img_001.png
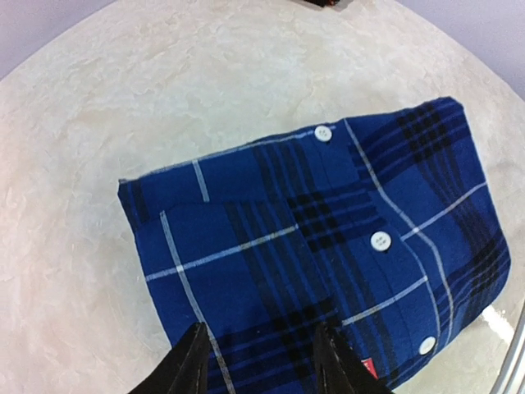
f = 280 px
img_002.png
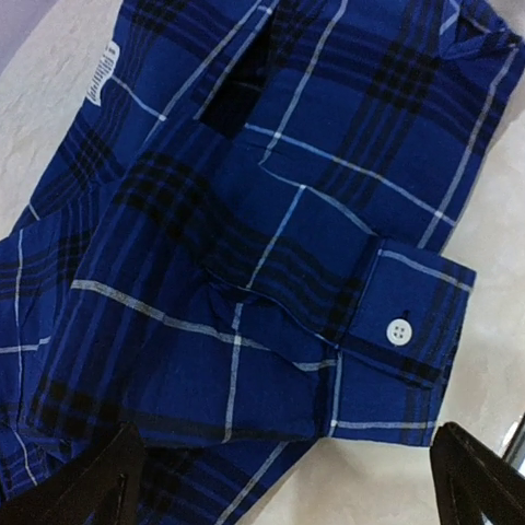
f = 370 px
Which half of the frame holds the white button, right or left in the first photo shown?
right

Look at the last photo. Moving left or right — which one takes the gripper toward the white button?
right

